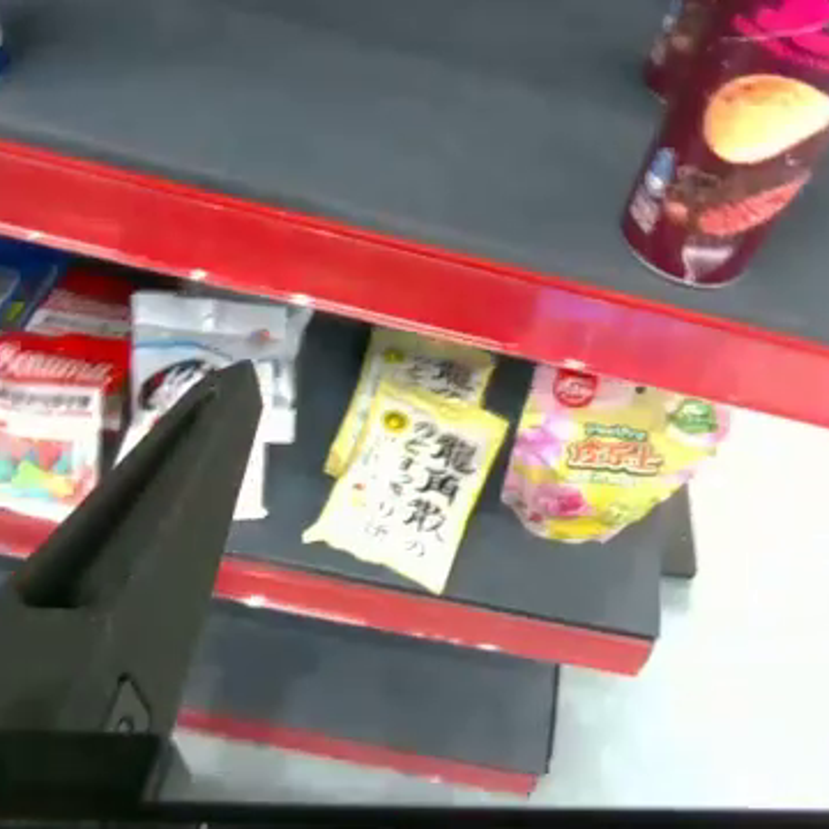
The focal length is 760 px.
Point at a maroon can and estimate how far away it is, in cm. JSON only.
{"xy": [791, 61], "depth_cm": 25.5}
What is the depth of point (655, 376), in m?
0.351
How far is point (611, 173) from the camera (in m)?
0.380
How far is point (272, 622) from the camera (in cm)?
102.3
